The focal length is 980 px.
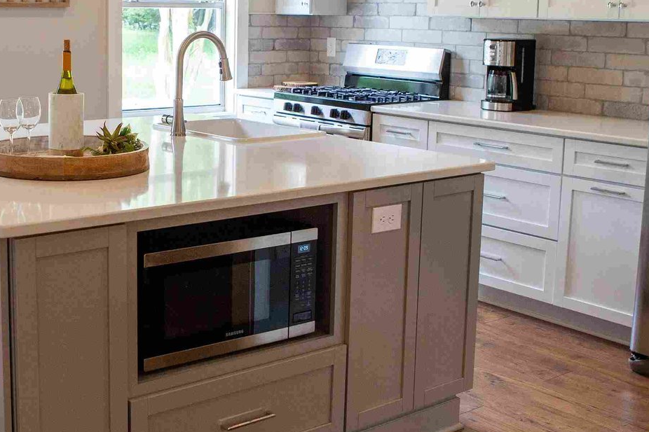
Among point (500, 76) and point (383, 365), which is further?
point (500, 76)

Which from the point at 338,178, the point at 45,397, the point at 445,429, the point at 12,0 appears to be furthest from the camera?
the point at 12,0

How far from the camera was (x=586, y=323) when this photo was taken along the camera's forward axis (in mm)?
4508

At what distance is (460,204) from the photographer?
322 centimetres

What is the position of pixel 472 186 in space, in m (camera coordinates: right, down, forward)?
(0.47, -0.10, 3.24)

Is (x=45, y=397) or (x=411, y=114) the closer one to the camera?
(x=45, y=397)

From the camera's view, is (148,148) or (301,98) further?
(301,98)

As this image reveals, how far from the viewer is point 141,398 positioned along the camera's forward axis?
2.48 metres

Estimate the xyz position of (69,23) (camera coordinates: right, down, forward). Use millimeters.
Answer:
(-1363, -1032, 5073)

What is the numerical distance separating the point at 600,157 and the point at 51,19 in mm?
2777

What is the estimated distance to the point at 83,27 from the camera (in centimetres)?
515

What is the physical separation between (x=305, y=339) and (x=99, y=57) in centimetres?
290

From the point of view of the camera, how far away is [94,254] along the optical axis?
7.59 ft

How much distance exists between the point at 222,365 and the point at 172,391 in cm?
18

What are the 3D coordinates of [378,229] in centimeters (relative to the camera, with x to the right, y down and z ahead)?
(15, 4, 296)

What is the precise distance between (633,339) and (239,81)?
2971mm

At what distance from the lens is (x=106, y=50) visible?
17.3 feet

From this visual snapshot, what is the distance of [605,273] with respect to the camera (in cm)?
430

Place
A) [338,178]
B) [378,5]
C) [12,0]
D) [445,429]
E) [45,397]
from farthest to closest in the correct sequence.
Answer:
[378,5], [12,0], [445,429], [338,178], [45,397]

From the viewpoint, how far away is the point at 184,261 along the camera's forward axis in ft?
8.39

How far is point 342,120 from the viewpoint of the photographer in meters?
5.18

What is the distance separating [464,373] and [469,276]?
33cm

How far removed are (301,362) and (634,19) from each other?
8.14 ft
